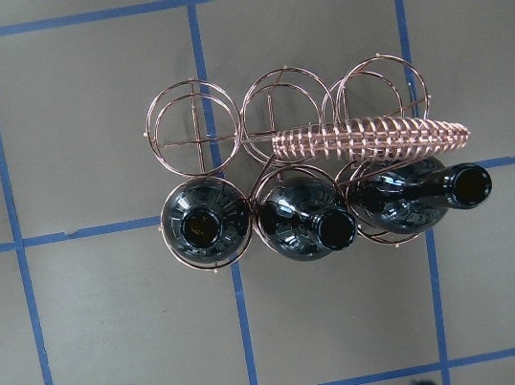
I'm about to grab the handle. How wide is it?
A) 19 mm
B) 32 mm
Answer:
A)
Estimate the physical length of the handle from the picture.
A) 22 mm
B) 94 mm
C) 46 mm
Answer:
B)
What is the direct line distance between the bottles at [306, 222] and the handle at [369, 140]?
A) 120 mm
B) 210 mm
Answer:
A)
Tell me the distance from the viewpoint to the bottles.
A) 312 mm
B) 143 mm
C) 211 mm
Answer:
A)
